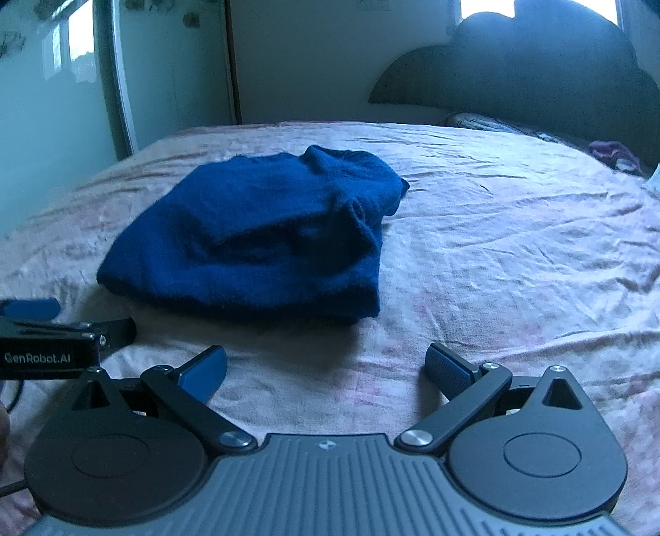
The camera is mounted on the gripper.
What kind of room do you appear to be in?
It appears to be a bedroom.
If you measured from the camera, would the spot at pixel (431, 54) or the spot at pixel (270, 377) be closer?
spot at pixel (270, 377)
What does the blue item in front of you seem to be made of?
It seems to be made of soft fabric.
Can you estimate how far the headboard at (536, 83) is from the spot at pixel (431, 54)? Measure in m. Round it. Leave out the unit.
0.53
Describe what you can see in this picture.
A dark blue piece of cloth lies in a folded heap on a bed with a pale, wrinkled sheet, with a dark curved headboard behind it, your gripper's jaws in front and part of another gripper at the left.
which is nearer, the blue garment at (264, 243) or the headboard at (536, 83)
blue garment
